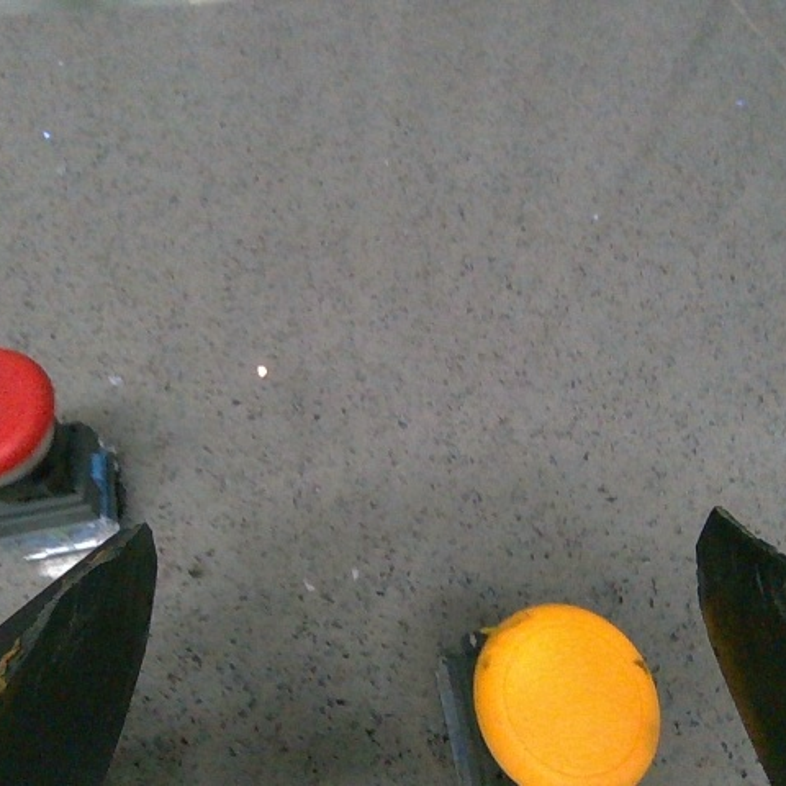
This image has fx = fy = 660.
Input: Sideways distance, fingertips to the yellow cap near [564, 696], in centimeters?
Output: 2.8 cm right
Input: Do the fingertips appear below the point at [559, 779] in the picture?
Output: no
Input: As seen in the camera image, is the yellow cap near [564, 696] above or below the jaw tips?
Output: below
